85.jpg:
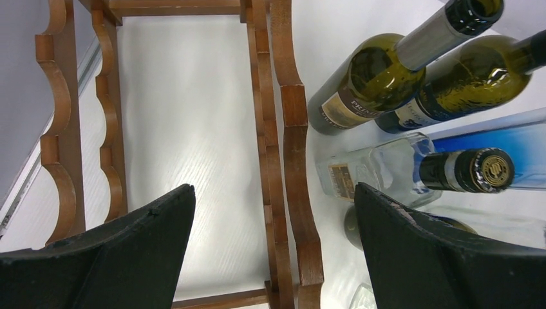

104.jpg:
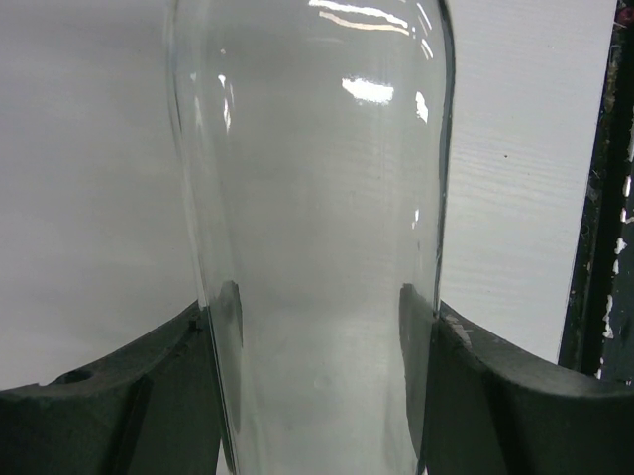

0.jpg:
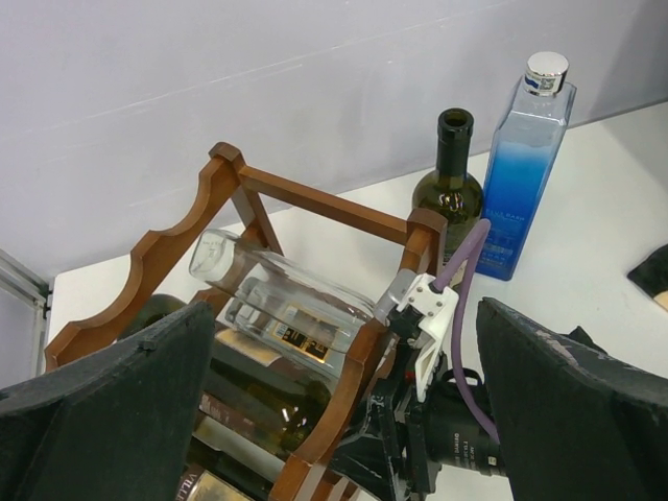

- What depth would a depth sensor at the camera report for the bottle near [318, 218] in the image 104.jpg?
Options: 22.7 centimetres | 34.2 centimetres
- 22.7 centimetres
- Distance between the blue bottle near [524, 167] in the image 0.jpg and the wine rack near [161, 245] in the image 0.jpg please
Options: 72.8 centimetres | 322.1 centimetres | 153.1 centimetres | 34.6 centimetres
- 34.6 centimetres
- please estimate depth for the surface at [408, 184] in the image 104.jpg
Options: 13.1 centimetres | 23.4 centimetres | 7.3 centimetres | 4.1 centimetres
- 23.4 centimetres
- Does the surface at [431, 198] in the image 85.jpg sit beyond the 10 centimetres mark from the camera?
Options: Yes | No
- Yes
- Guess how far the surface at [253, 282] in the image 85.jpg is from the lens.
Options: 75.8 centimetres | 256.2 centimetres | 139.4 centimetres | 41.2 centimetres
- 41.2 centimetres
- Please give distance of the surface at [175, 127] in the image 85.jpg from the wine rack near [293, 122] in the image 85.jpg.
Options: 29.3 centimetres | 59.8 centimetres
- 29.3 centimetres
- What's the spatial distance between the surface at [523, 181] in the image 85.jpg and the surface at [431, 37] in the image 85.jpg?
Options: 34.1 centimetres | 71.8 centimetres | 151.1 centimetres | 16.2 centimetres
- 16.2 centimetres
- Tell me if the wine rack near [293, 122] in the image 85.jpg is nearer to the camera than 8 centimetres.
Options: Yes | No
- No
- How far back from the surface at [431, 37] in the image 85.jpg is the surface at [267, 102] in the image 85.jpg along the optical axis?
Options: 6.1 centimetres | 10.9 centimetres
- 10.9 centimetres
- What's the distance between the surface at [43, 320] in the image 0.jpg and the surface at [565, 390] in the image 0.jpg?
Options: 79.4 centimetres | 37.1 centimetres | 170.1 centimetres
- 79.4 centimetres
